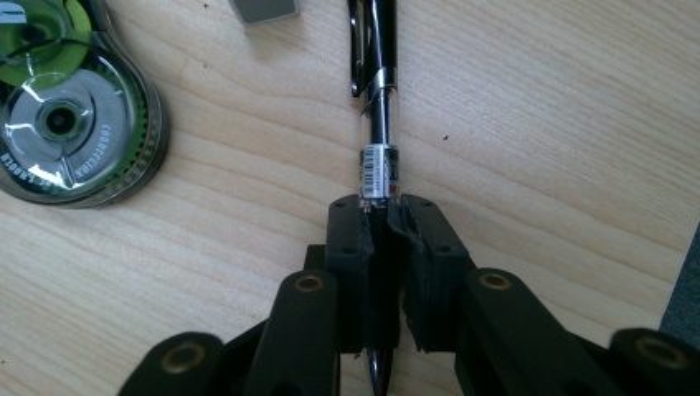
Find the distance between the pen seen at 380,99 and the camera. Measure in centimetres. 9.2 cm
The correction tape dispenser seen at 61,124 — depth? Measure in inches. 4.0 in
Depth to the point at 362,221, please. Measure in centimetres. 8.5 cm
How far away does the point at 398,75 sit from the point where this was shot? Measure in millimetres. 117 mm
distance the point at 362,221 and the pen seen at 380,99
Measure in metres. 0.032 m
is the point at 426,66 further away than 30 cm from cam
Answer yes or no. no
